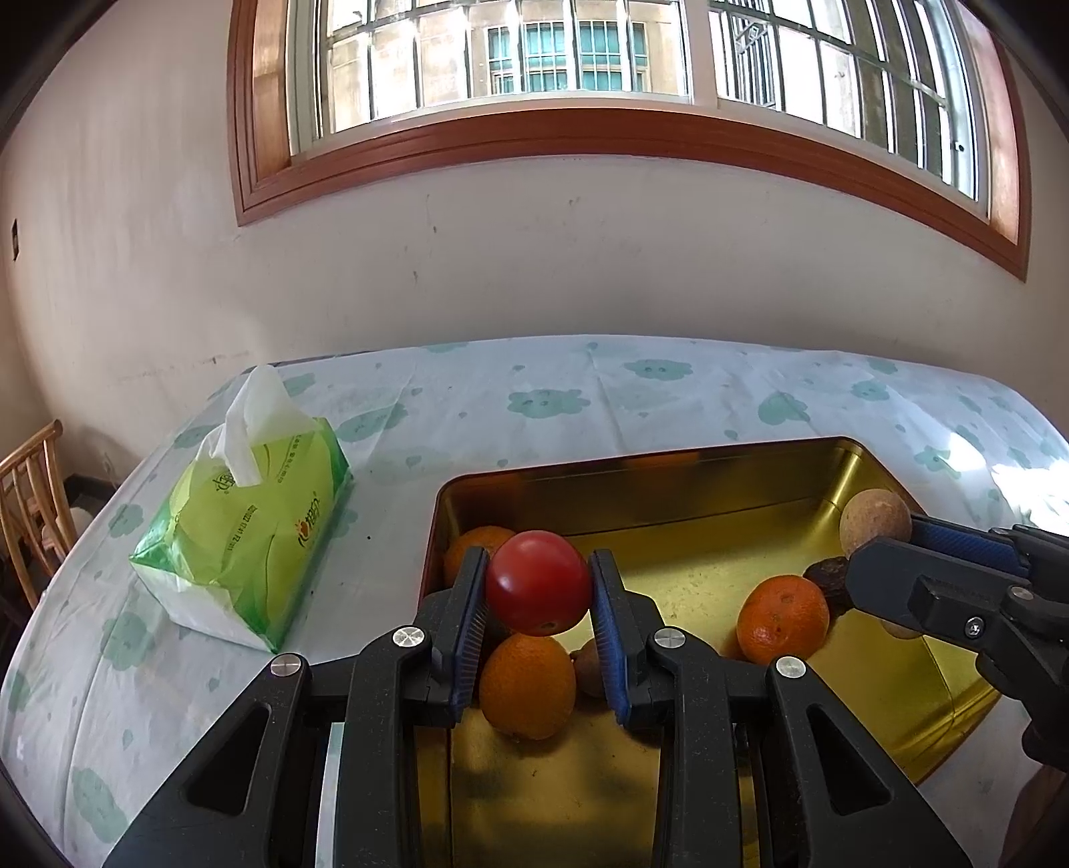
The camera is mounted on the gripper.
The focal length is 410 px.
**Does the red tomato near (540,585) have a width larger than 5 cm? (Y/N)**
N

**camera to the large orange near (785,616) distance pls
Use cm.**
12.9

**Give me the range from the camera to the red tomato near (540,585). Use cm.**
10.0

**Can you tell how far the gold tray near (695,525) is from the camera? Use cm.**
21.3

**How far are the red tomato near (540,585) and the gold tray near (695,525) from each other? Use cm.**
14.3

